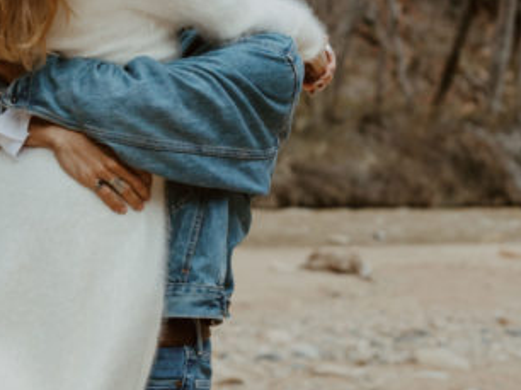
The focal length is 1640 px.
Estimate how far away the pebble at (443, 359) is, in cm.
870.3
